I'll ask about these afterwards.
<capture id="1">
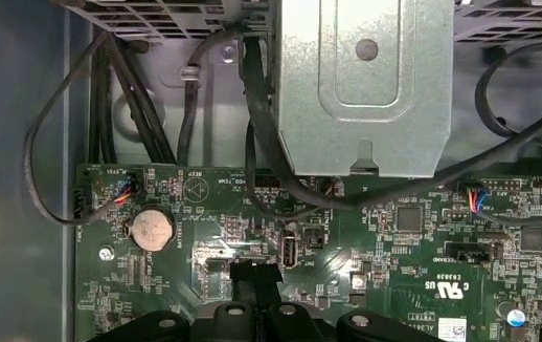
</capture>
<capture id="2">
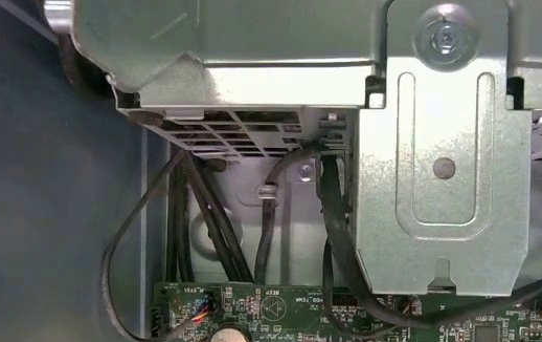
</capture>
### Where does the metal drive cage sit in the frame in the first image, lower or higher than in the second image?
Higher.

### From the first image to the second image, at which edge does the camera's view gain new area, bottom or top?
Top.

